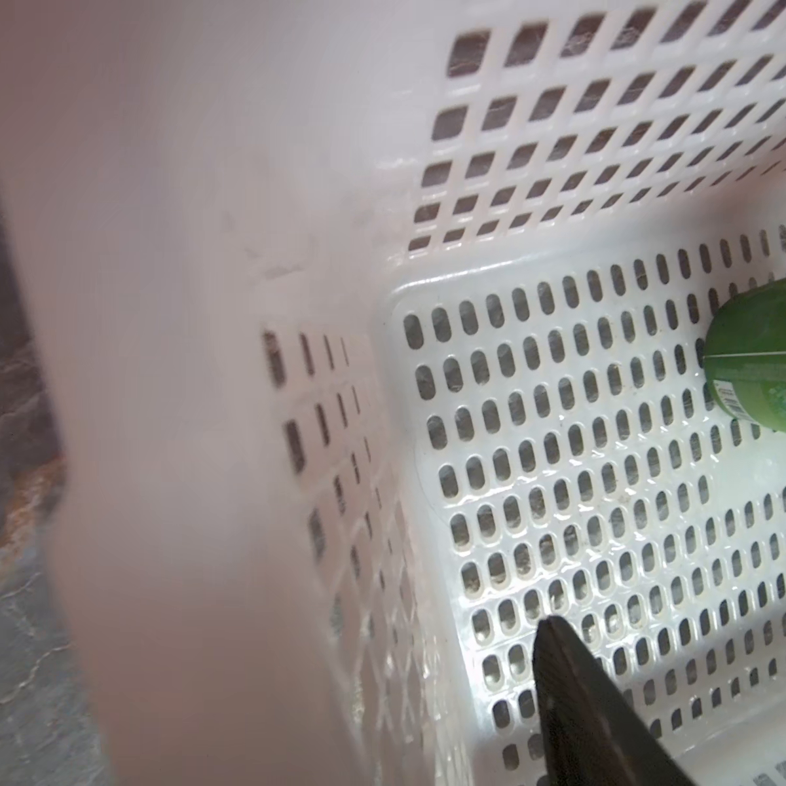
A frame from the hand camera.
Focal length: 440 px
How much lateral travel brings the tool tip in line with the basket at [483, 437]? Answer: Right: 1.8 cm.
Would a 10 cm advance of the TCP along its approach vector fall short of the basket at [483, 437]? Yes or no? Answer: No.
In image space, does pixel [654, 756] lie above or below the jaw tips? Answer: Below.
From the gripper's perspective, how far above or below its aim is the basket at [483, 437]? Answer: Up: 0.8 cm.
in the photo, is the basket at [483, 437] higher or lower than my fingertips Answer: Higher.
